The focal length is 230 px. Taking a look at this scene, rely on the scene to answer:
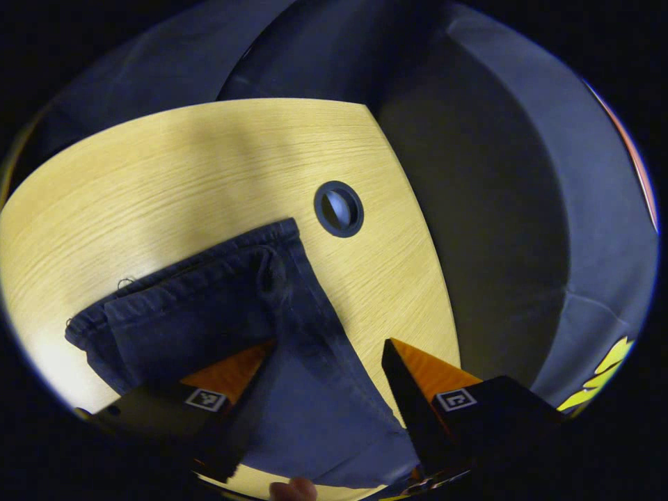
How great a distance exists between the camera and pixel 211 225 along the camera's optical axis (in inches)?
6.27

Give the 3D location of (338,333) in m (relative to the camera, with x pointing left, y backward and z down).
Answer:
(-0.004, -0.214, 0.097)

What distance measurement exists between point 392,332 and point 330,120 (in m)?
0.34

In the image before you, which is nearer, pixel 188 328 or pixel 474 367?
pixel 188 328

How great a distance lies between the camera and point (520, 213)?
0.694 ft

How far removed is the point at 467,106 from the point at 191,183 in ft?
1.07

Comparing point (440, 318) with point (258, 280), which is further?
point (440, 318)

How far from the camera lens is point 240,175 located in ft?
0.59

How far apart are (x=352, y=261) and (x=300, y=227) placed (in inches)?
2.95

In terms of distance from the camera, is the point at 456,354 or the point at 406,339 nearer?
the point at 406,339

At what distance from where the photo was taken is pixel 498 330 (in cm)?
31.3

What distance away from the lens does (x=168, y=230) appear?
13.6cm

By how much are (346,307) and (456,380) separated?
0.17m

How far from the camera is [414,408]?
0.06 meters

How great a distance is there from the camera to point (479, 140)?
0.684 feet

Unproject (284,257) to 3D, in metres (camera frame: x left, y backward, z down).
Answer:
(0.044, -0.194, 0.007)

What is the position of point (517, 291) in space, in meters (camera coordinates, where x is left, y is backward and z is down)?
(-0.290, -0.258, 0.072)

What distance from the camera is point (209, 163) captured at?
16.1 centimetres

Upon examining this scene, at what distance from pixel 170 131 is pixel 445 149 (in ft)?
1.11

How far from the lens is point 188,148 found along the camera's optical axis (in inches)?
5.82

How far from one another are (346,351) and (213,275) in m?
0.16

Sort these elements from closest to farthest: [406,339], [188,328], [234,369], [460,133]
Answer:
[234,369], [188,328], [460,133], [406,339]

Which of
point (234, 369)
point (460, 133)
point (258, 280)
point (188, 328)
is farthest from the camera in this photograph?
point (460, 133)
